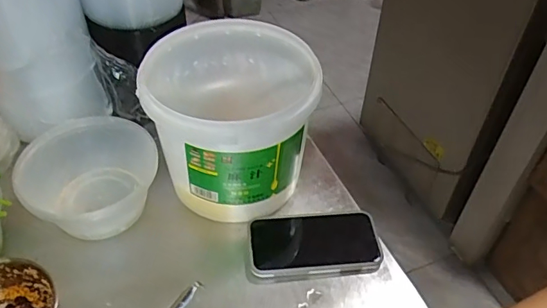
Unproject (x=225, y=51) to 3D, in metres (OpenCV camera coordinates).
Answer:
(-0.069, -0.147, 0.686)

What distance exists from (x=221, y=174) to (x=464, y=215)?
45.84 inches

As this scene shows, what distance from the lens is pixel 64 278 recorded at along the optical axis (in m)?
0.578

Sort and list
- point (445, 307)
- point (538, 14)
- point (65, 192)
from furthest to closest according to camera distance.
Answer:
point (445, 307) > point (538, 14) > point (65, 192)

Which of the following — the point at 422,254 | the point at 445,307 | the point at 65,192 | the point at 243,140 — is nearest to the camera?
the point at 243,140

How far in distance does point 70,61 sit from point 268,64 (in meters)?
0.289

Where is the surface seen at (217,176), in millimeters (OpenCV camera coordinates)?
(-66, 26, 569)

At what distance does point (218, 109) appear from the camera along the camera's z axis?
0.716m

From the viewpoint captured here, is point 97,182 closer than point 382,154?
Yes

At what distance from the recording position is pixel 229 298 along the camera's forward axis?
574 mm

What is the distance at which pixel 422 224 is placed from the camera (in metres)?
1.657

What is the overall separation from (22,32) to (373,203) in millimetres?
1317

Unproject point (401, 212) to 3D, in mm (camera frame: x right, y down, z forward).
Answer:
(454, 208, 1697)

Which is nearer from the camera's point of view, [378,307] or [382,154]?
[378,307]

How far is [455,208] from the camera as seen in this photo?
1576 mm

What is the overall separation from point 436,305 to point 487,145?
49.3cm

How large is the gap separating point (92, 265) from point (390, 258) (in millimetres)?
375

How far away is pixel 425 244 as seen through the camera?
1.602 m

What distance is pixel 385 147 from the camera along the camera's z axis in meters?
1.817

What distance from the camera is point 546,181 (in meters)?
1.137

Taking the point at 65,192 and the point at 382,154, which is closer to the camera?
the point at 65,192

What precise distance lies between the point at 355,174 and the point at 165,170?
121.6cm

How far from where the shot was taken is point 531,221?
1261 mm
